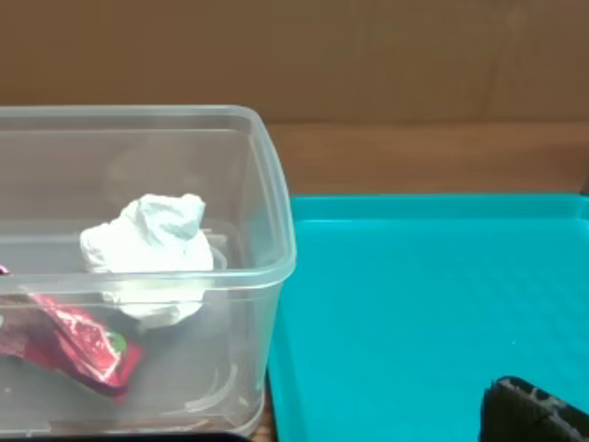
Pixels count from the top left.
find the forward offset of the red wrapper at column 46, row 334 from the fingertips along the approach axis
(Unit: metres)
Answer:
roughly 0.119 metres
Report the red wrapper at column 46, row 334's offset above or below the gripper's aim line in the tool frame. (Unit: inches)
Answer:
down by 3.3 inches
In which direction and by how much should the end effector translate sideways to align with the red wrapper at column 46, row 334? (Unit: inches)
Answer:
left by 2.8 inches
